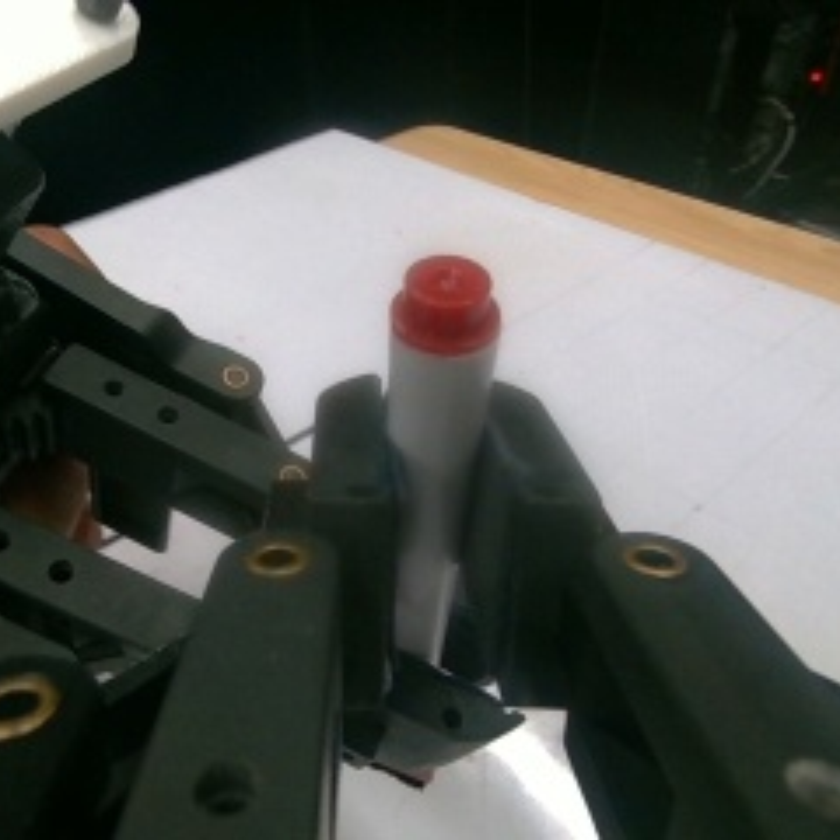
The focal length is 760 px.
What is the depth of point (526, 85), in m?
1.415
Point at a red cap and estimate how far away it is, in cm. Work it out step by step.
Location: (446, 309)
Edges: (393, 306), (495, 306)
Size in pixels = 495 − 393 = 102 px
Real size ≈ 1.3 cm
Depth = focal length × real size / size in pixels = 760 × 1.3 / 102 = 9.7 cm
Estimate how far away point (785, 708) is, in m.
0.063
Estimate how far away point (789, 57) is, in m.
1.633
